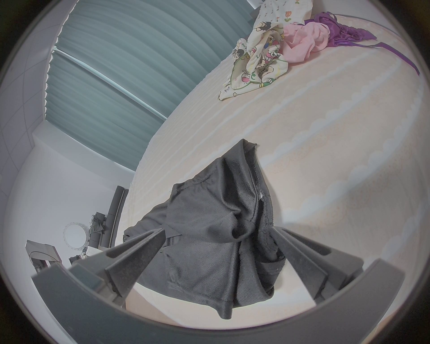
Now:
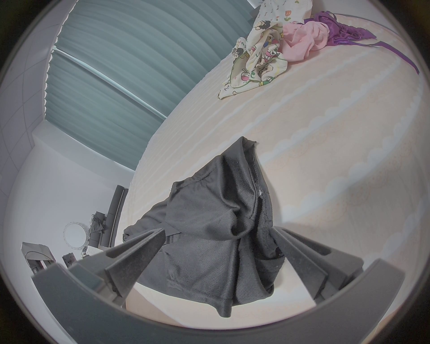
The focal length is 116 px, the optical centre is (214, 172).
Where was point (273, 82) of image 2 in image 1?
[273, 83]
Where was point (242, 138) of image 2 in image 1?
[243, 140]
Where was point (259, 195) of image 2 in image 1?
[260, 198]
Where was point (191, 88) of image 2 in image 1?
[191, 89]
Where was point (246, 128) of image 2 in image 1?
[246, 130]
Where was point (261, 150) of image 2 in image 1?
[262, 152]
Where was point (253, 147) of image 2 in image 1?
[253, 150]
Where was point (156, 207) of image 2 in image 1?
[157, 208]
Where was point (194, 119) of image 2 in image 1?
[194, 120]
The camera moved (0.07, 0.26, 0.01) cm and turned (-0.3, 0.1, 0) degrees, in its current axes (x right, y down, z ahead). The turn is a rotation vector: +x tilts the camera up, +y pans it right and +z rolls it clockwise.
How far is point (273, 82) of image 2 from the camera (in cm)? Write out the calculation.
Match in image 1: (273, 83)
Lens distortion: too large to triangulate
Depth ~ 20.2 cm
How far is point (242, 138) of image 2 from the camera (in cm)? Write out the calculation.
Match in image 1: (243, 140)
Lens distortion: small
With the camera's turn undone = (243, 140) rotated by (0.3, -0.1, 0) degrees = (243, 139)
Parallax in x = 243 - 242 = 1 px, too small to triangulate
Depth ~ 15.9 cm
